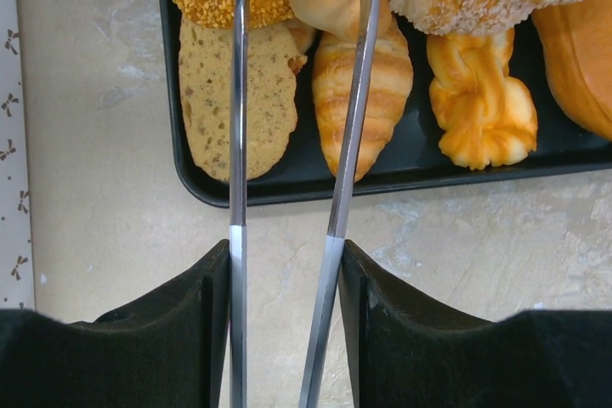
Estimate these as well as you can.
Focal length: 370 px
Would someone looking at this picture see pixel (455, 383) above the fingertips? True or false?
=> false
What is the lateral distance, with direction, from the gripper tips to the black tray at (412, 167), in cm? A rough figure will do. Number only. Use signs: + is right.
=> 9
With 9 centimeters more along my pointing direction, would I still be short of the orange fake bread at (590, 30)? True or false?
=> true
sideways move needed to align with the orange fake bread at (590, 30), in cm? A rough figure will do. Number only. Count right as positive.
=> 19
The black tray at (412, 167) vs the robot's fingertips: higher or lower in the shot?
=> higher
